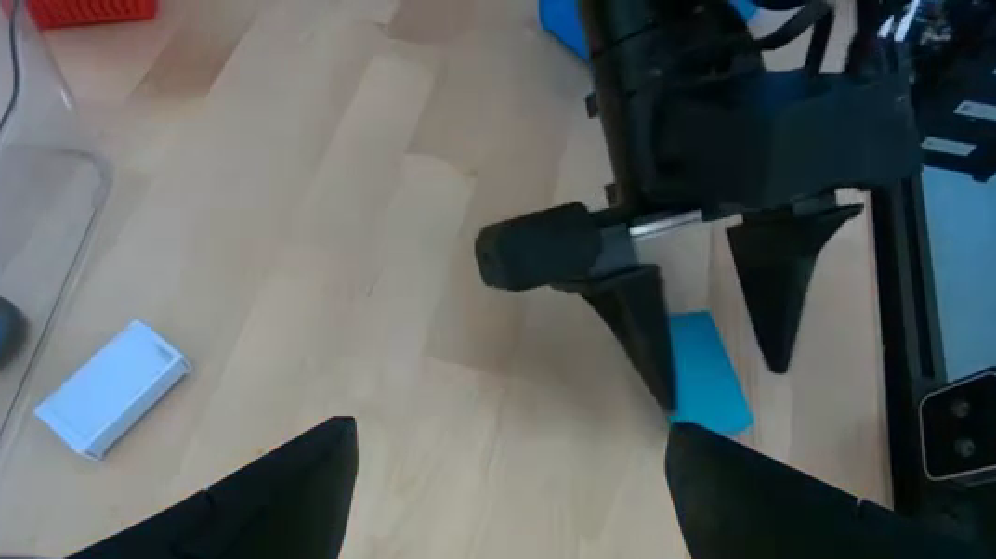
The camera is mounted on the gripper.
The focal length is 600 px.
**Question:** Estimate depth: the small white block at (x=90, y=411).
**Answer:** 27.6 centimetres

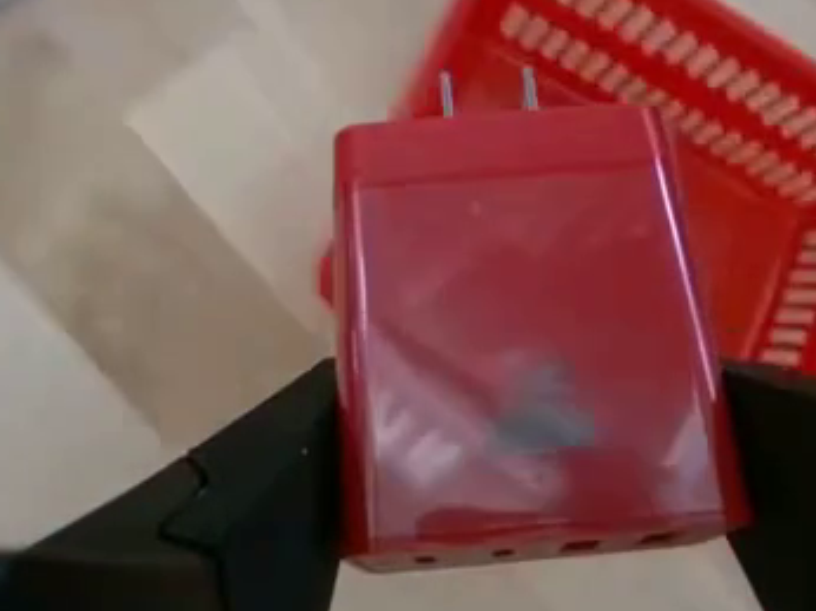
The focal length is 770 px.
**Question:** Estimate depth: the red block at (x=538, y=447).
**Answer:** 8.4 centimetres

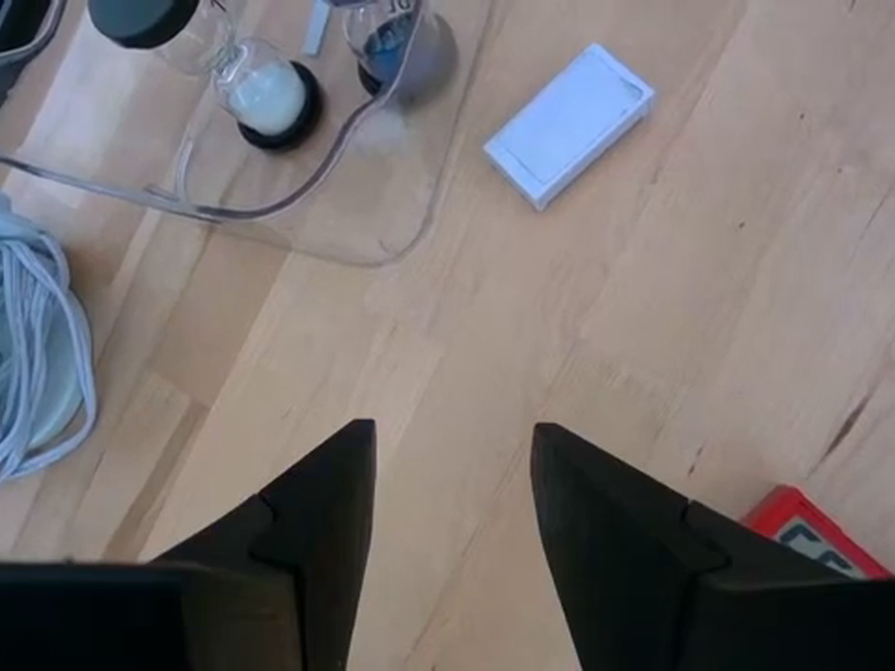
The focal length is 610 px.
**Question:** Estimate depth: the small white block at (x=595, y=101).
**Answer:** 24.2 centimetres

